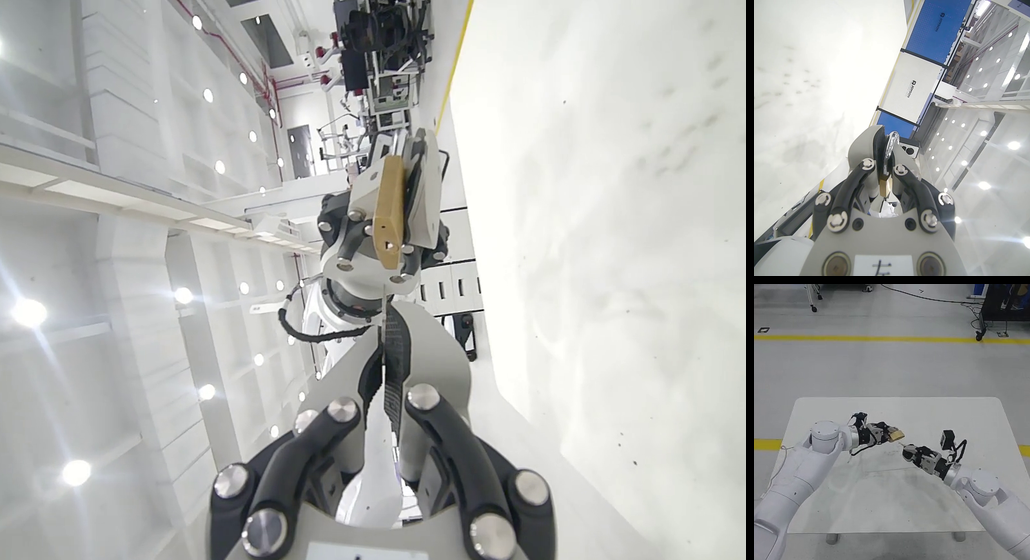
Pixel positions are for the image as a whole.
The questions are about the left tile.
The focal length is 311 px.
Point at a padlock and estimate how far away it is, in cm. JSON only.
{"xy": [389, 211], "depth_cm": 16.4}
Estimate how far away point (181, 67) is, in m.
4.507
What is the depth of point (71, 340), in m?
2.965
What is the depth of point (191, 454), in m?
4.170
